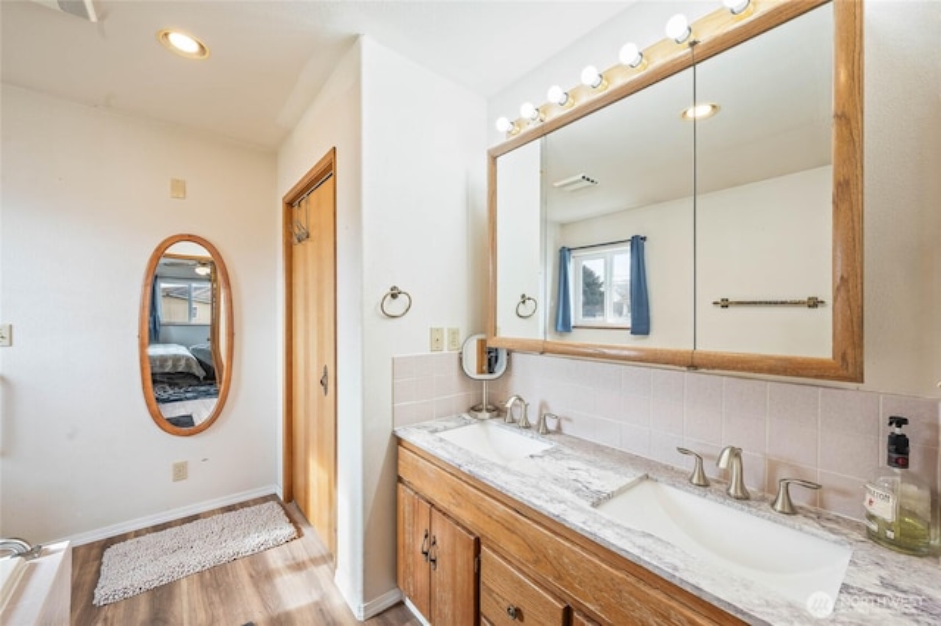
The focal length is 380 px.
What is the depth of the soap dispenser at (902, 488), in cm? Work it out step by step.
Opposite edges: (894, 415), (899, 551)
Real size ≈ 29.7 cm
Apparent size = √((899 - 894)² + (551 - 415)²) = 136 px
Depth = focal length × real size / apparent size = 380 × 29.7 / 136 = 83.0 cm
